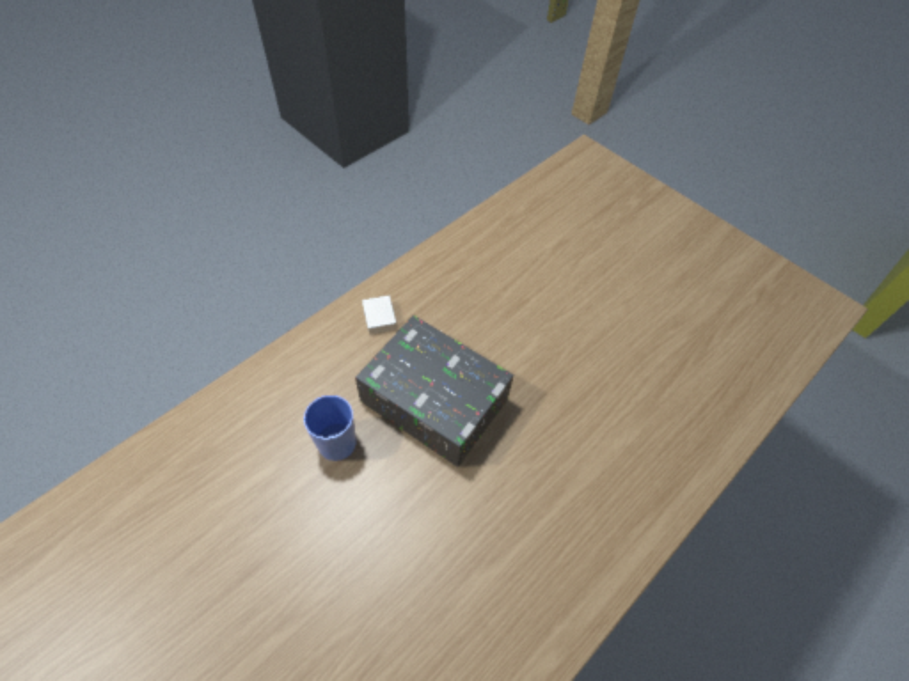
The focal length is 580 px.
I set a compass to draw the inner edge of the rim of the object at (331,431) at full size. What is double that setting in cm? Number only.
6

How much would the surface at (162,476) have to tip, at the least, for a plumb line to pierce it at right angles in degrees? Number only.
0

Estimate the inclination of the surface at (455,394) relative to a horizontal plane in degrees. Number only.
0

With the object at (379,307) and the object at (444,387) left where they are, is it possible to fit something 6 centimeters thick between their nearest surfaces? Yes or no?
No

